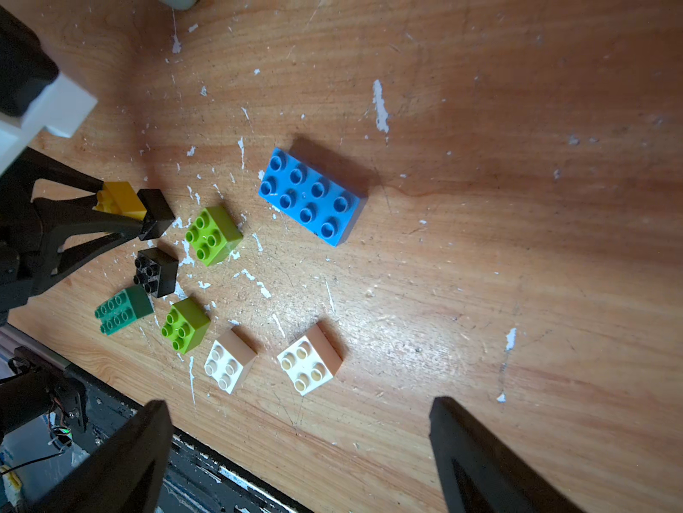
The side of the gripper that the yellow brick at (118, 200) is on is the left.
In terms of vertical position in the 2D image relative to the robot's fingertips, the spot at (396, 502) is further down.
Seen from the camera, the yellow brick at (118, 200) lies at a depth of 23.5 cm.
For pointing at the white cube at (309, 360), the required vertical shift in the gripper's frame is down.
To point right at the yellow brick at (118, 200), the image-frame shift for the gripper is up.
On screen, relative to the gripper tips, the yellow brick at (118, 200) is higher.
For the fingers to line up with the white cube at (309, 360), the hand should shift 0.6 cm right.
